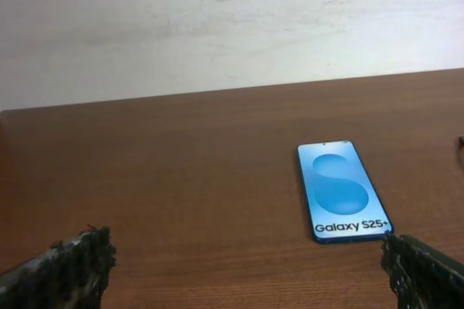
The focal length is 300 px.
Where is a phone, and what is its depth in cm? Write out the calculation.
Location: (348, 212)
Edge pixels: (307, 198), (373, 186)
Apparent span = √((373 − 307)² + (198 − 186)²) = 67 px
Physical span ≈ 7.4 cm
Distance = focal length × physical span / apparent span = 300 × 7.4 / 67 = 33.1 cm
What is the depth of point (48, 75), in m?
0.612
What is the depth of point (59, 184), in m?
0.406
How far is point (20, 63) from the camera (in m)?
0.599
